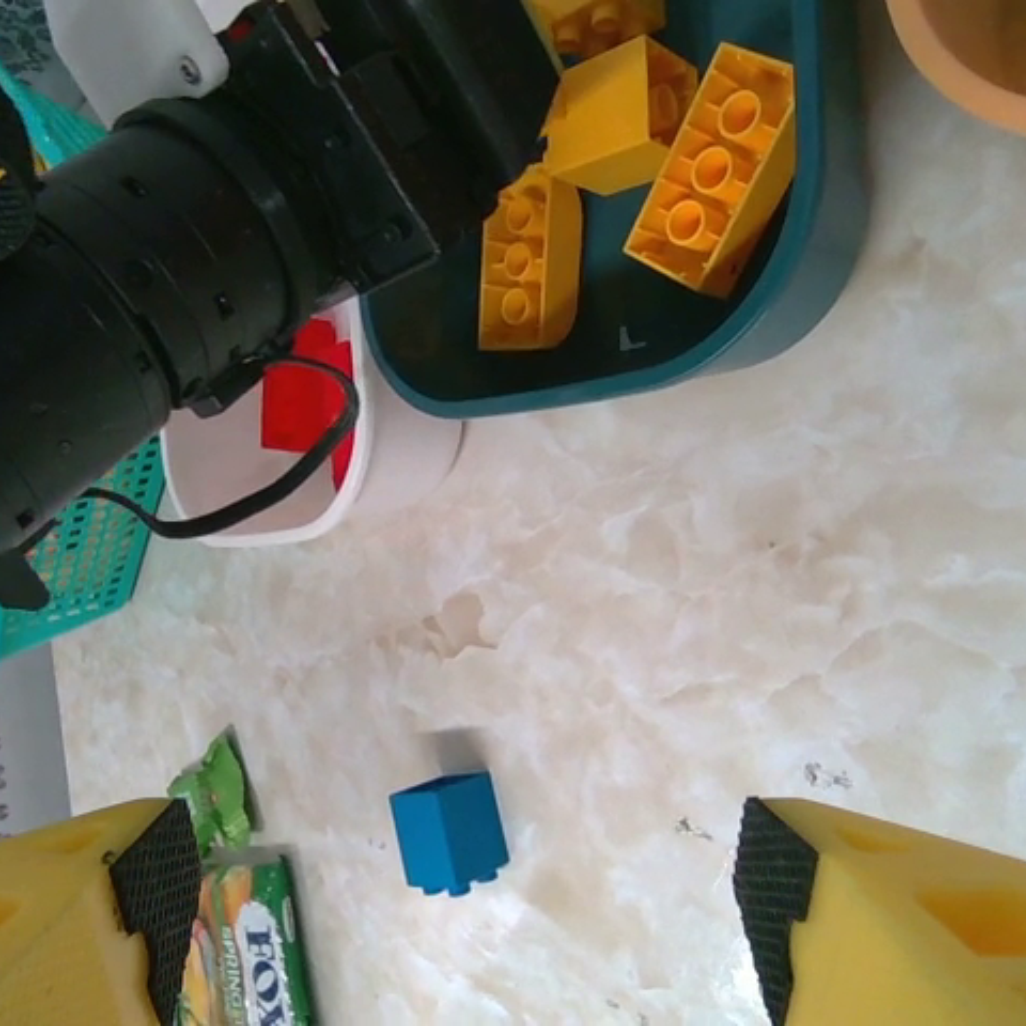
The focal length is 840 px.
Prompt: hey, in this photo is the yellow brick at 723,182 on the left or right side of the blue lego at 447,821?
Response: right

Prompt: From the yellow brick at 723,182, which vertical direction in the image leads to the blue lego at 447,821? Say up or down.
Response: down

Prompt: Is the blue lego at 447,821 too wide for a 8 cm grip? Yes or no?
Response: no

